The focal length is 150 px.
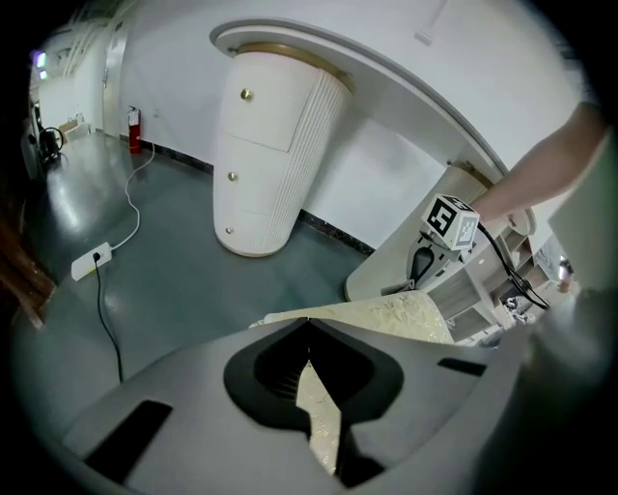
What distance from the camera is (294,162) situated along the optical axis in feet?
1.267

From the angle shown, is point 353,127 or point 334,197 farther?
point 334,197

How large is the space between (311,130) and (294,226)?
64.1cm

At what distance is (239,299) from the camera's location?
1.692ft

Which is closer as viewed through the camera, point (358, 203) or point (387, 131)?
point (387, 131)

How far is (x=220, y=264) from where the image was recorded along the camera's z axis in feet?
1.874

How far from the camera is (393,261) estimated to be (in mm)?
503

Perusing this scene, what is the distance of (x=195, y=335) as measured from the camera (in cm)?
36.3

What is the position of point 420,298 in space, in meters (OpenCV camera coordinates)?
(0.220, 0.099, 0.238)

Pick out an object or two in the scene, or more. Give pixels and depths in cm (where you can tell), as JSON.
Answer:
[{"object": "power strip", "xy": [94, 260]}, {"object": "white fluted pedestal", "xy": [270, 163], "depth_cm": 36.5}, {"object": "cushion", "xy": [386, 314], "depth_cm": 17.7}]

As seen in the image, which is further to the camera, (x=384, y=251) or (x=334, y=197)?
(x=334, y=197)

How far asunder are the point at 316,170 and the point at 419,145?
1.939 feet

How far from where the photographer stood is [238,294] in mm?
525

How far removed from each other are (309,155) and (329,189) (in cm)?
45.7

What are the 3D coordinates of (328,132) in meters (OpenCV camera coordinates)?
(0.061, -0.344, 0.367)

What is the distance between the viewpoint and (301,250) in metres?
0.820

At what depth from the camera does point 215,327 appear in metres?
0.413

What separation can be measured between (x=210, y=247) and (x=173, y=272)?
19.8 centimetres
